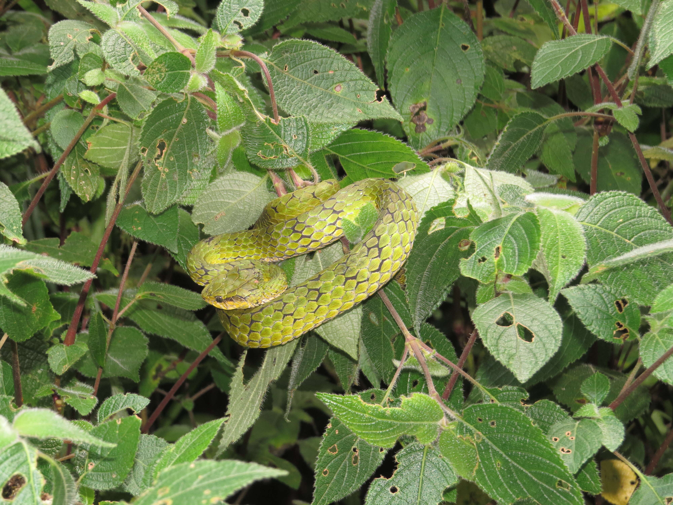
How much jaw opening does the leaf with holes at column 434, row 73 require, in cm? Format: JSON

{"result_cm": 5.4}

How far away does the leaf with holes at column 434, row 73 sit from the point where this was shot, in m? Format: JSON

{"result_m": 0.486}

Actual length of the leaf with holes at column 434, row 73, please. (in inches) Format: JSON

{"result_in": 3.1}

